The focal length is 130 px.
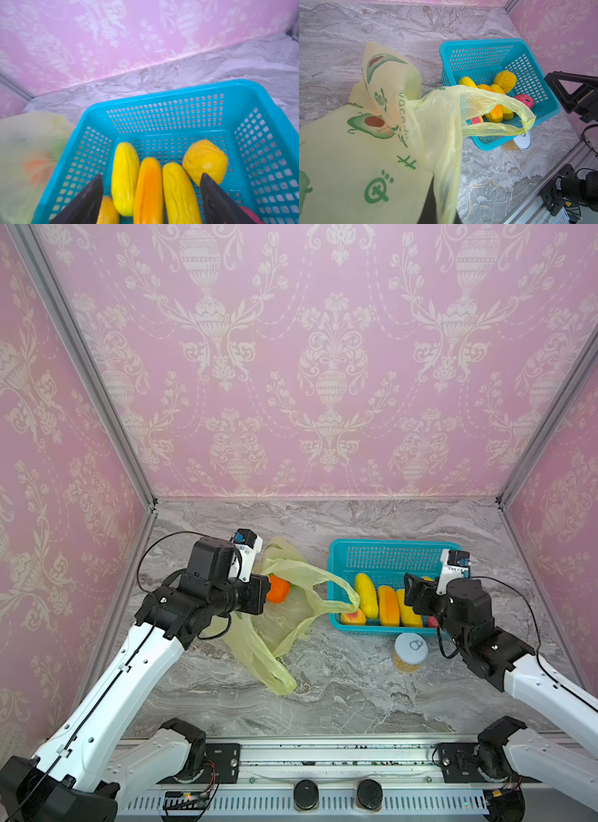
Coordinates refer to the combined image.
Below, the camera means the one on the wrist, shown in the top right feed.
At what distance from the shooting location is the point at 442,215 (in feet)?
0.202

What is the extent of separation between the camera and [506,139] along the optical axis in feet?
0.985

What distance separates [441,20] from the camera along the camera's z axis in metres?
0.480

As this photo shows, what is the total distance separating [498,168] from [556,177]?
0.783 ft

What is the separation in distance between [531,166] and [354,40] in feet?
2.152

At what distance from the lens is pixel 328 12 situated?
32.1cm

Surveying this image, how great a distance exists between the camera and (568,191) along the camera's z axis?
42.0cm

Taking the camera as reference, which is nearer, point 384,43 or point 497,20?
point 384,43

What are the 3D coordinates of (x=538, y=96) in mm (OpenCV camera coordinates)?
(307, -52, 456)

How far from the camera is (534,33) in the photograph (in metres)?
0.676

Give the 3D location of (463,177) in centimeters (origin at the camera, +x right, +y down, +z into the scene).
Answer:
(3.9, 16.4, 34.5)

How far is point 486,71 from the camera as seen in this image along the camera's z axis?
0.492 metres

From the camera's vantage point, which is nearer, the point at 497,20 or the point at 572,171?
the point at 572,171

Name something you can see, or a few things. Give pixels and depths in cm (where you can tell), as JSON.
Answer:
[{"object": "yellow-green plastic bag", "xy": [339, 155]}, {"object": "white-lidded jar", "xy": [519, 141], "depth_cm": 37.8}, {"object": "teal mesh basket", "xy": [475, 42]}]

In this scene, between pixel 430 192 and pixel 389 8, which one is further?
pixel 389 8

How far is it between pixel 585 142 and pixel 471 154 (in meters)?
0.590

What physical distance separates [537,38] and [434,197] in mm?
853

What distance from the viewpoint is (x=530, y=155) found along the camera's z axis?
1.511 ft
